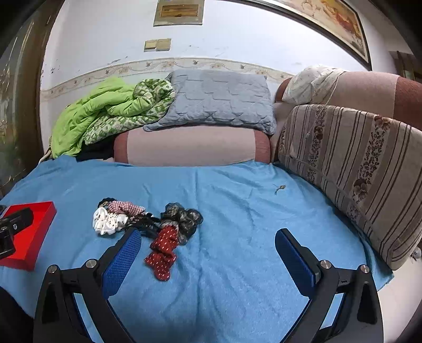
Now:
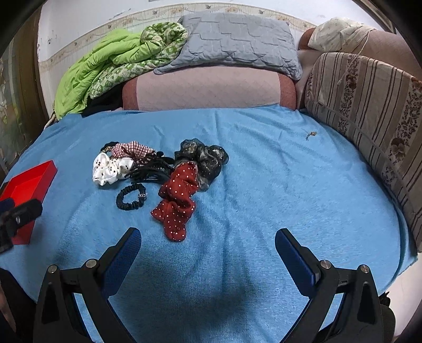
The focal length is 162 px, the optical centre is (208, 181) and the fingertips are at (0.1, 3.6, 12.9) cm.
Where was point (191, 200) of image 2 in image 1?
[173, 253]
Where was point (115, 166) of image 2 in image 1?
[113, 220]
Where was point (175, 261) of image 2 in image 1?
[162, 294]
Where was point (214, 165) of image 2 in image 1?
[191, 225]
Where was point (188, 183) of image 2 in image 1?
[171, 241]
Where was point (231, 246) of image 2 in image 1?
[203, 284]
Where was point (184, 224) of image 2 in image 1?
[168, 269]
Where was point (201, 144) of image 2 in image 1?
[182, 208]
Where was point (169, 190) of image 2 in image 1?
[158, 246]
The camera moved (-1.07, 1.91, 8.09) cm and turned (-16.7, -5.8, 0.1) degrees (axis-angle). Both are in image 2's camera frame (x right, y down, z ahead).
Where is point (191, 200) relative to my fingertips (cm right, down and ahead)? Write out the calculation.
Same point in image 1: (173, 253)
Lens distortion: small
With the camera's turn undone = (173, 253) rotated by (16.7, 5.8, -0.1) degrees = (192, 201)
Shift in x = 192 - 191 = 1 px, too small to triangulate
Depth by eye ~ 19.1 cm
Right of the camera = (x - centre x) * depth / focal length = (191 - 208) * 19.1 / 162 = -2.0 cm
Down from the camera = (y - centre y) * depth / focal length = (200 - 181) * 19.1 / 162 = 2.2 cm
From the fingertips = (right, down, depth) - fingertips = (-2.0, 2.2, 19.1) - (0.1, 3.6, 12.9) = (-2.1, -1.4, 6.2) cm
Between the fingers? no
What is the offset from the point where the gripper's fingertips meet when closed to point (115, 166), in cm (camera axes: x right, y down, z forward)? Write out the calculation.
Same point in image 1: (113, 220)
Lens distortion: too large to triangulate
Depth by eye ~ 24.6 cm
Right of the camera ~ -15.9 cm
Down from the camera ~ -2.7 cm
From the fingertips = (right, down, depth) - fingertips = (-15.9, -2.7, 24.6) - (0.1, 3.6, 12.9) = (-16.0, -6.3, 11.7) cm
Between the fingers? no
